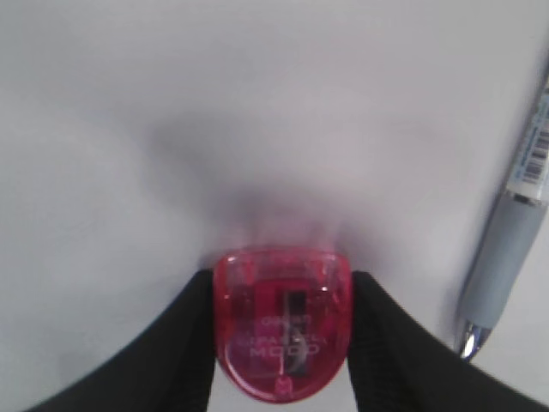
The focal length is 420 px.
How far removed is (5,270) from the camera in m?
0.11

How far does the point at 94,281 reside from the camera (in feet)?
0.38

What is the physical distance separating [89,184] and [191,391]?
56 mm

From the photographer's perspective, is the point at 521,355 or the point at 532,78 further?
the point at 521,355

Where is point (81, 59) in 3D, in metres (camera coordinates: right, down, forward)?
(-0.045, -0.031, 0.099)

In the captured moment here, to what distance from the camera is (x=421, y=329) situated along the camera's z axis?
8.8 centimetres

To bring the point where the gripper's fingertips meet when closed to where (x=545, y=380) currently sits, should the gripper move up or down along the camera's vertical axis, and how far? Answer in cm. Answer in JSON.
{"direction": "down", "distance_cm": 3.0}

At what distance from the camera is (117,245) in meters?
0.11

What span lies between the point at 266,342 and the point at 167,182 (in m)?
0.05

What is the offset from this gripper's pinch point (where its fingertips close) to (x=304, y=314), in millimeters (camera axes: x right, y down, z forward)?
(5, -2, -16)

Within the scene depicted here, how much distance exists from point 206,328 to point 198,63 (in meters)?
0.06

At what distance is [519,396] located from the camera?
0.213ft

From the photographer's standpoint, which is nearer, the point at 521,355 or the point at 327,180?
the point at 327,180

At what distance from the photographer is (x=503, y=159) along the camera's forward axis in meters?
0.12

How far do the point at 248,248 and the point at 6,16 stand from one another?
79 millimetres

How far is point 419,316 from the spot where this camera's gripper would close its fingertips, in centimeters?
4.2

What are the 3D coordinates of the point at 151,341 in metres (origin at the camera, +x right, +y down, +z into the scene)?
(-0.024, 0.029, 0.083)

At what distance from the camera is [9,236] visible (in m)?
0.11

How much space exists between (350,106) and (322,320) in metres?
0.05

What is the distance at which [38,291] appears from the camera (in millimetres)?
114

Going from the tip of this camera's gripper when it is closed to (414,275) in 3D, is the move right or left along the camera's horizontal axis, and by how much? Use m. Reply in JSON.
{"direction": "right", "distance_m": 0.039}

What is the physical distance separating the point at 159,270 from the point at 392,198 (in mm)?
67

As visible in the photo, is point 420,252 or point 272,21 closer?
point 272,21

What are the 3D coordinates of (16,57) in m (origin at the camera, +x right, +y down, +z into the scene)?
(-0.059, -0.031, 0.098)

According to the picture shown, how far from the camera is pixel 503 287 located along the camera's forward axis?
116 millimetres
